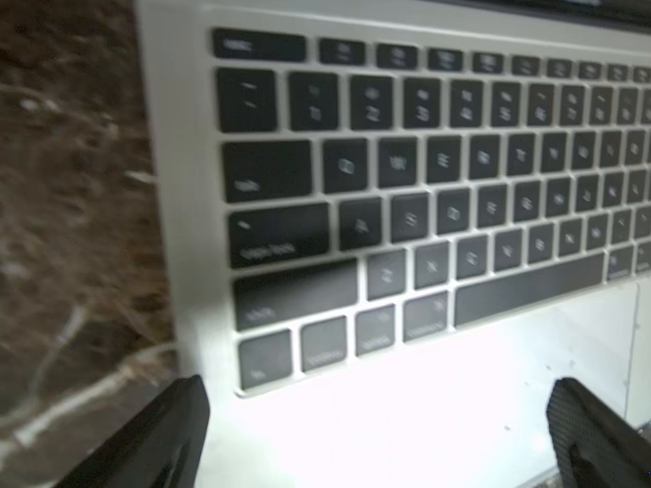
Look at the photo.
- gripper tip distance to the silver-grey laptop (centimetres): 8.7
